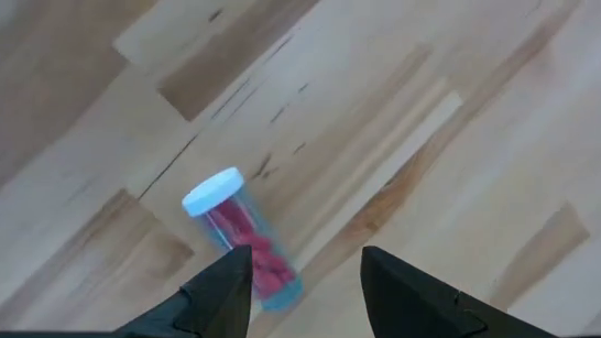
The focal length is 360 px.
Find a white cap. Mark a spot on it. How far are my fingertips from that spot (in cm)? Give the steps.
Where the fingertips would meet: at (313, 263), depth ≈ 11.0 cm
White cap: at (223, 185), depth ≈ 14.7 cm
Forward = object depth - fingertip depth = 14.7 - 11.0 = 3.7 cm
Right of the fingertips ≈ -3.3 cm
Down from the fingertips ≈ -2.5 cm
Total distance = √(forward² + right² + down²) = √(3.7² + (-3.3)² + (-2.5)²) = 5.6 cm
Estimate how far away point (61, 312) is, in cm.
15.1
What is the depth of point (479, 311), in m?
0.07
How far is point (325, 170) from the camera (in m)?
0.17
